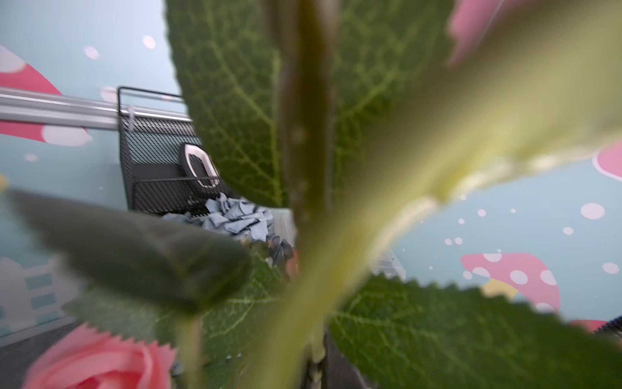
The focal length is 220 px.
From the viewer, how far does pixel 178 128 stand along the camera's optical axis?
1.315 ft

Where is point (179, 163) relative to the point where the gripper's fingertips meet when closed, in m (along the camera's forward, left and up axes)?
(0.285, 0.236, 0.092)

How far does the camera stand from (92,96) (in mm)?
339

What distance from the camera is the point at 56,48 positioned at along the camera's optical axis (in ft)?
0.970

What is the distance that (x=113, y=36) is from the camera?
1.061 ft

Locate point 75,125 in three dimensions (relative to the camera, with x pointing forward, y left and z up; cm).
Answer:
(34.0, 37.5, 9.2)

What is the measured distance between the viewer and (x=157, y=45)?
36.0 cm

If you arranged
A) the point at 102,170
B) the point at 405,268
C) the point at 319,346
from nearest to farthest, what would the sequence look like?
the point at 319,346, the point at 102,170, the point at 405,268

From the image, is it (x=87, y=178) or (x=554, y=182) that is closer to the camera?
(x=87, y=178)

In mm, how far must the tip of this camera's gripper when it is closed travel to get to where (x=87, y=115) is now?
438

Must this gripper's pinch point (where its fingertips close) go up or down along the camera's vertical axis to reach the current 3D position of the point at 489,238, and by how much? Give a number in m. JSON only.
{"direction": "down", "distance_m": 0.071}

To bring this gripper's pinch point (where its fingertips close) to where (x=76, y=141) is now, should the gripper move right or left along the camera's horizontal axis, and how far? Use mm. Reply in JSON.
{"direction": "left", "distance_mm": 384}

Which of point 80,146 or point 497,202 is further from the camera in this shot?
point 497,202

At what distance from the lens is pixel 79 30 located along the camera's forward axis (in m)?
0.301

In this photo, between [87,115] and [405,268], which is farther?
[405,268]

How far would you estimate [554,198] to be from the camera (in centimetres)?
48.2

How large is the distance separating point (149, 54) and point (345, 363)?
481 millimetres

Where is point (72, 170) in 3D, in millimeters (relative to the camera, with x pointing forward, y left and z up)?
(364, 406, 29)

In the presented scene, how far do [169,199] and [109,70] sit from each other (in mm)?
217

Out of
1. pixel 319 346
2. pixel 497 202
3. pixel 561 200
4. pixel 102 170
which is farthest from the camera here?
pixel 497 202

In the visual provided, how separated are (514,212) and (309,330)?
0.673 metres

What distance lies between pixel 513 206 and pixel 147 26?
825mm

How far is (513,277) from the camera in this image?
541 millimetres

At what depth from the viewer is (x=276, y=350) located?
7.0cm

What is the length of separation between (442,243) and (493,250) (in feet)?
0.391

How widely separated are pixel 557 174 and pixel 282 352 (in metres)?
0.687

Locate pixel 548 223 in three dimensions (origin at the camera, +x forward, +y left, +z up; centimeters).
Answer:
(49.2, -53.1, -7.5)
